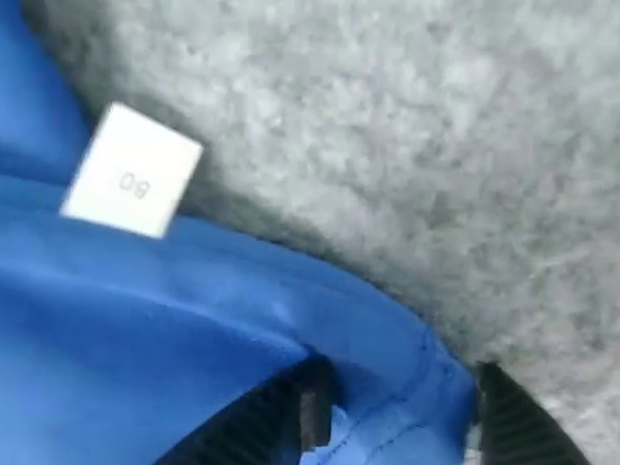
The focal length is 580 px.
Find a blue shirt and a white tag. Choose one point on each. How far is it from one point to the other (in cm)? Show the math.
Blue shirt: at (102, 374), depth ≈ 10.2 cm
White tag: at (133, 169), depth ≈ 8.9 cm
Gap in the image plane ≈ 3.5 cm
Depth gap = 10.2 - 8.9 = 1.3 cm
Total distance = sqrt(gap in the image plane^2 + depth gap^2) = sqrt(3.5^2 + 1.3^2) = 3.7 cm
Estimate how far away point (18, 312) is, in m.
0.092
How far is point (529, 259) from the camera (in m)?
0.100
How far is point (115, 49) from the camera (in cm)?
8.2
